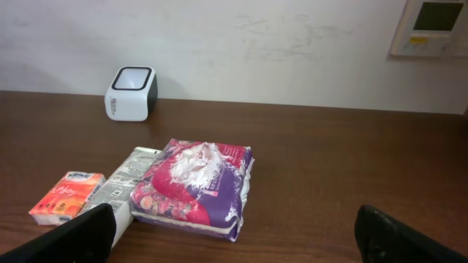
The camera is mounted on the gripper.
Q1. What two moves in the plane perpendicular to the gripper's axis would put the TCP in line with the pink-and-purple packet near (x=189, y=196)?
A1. 4.7 cm to the left; 10.0 cm down

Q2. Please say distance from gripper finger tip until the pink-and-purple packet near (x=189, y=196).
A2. 17.3 cm

